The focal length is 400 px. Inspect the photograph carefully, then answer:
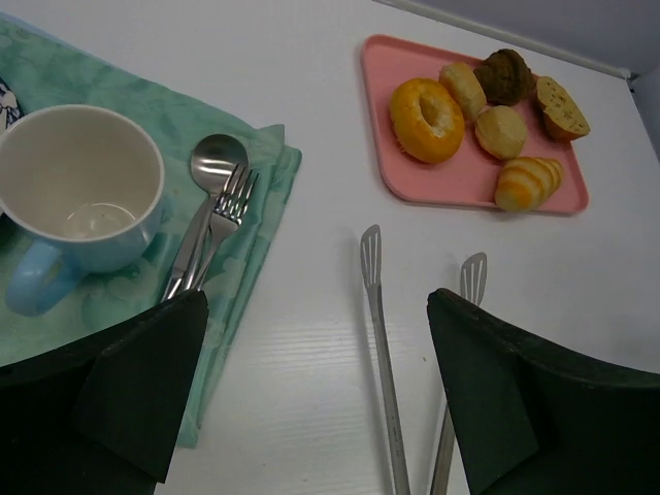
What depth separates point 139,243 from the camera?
253 millimetres

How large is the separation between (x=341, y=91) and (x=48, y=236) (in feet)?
1.093

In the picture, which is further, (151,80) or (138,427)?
(151,80)

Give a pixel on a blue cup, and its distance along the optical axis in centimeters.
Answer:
(77, 202), 27.2 centimeters

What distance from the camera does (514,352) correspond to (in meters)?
0.085

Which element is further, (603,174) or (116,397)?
(603,174)

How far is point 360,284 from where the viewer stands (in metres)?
0.369

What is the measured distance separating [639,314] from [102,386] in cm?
60.4

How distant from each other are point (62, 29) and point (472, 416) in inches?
16.83

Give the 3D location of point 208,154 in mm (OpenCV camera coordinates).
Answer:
(-104, -83, 337)

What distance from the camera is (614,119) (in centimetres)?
63.6

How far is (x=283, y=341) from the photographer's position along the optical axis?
1.068 feet

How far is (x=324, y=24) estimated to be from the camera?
46.5 cm

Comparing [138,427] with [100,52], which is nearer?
[138,427]

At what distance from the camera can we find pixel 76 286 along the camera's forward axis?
0.276 meters

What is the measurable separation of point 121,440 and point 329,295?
267mm

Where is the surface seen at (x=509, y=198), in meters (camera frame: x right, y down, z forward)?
(0.190, -0.059, 0.430)

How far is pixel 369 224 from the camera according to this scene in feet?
1.298
